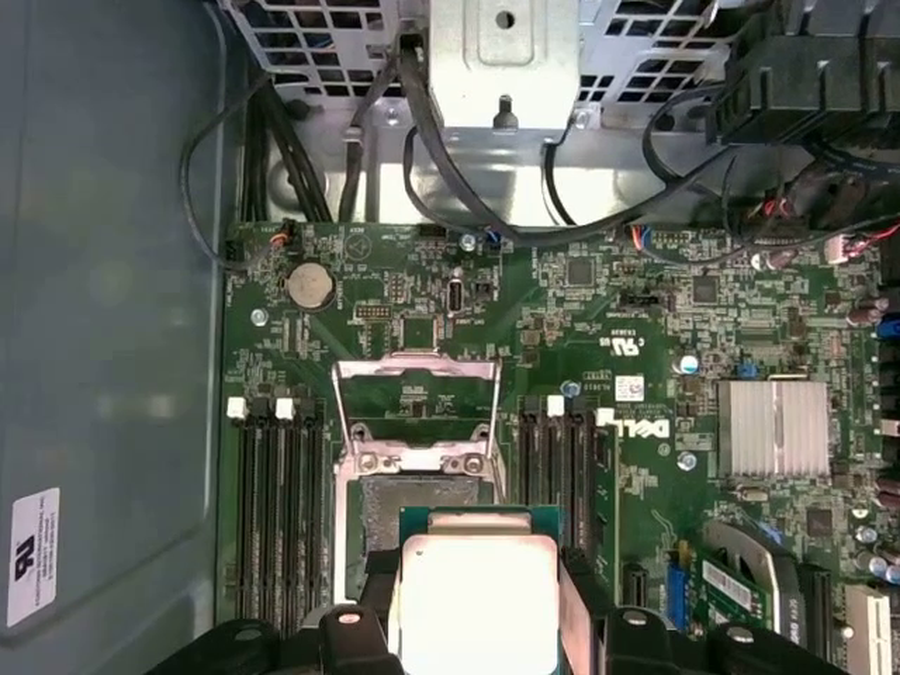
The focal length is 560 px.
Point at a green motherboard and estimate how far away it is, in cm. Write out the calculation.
Position in the image: (608, 333)
Opposite edges: (221, 428), (878, 428)
Size in pixels = 878 - 221 = 657 px
Physical size ≈ 29.9 cm
Distance = focal length × physical size / size in pixels = 560 × 29.9 / 657 = 25.5 cm
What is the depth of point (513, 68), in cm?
17.7
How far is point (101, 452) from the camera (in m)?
0.166
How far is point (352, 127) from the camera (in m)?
0.269
